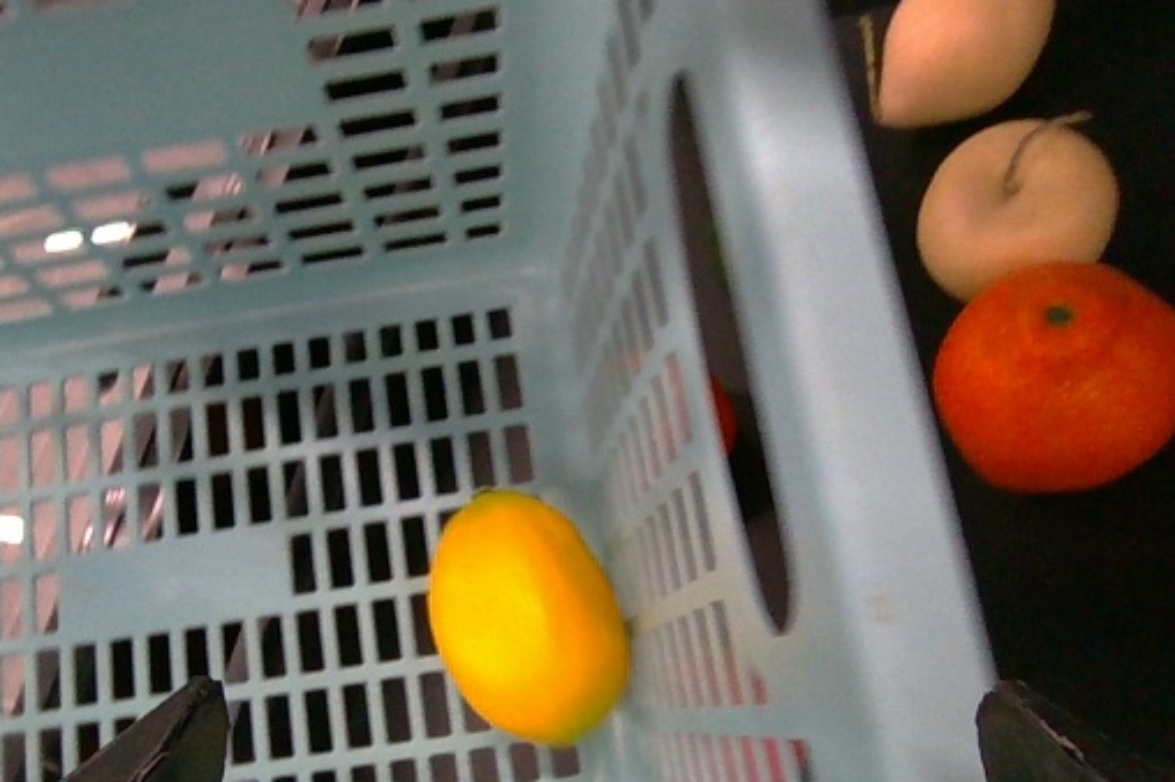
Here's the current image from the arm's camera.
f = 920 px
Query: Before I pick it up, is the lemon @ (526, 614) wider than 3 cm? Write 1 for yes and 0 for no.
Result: 1
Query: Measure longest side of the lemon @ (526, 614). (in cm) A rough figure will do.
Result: 8 cm
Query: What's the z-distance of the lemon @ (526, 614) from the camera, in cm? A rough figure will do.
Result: 28 cm
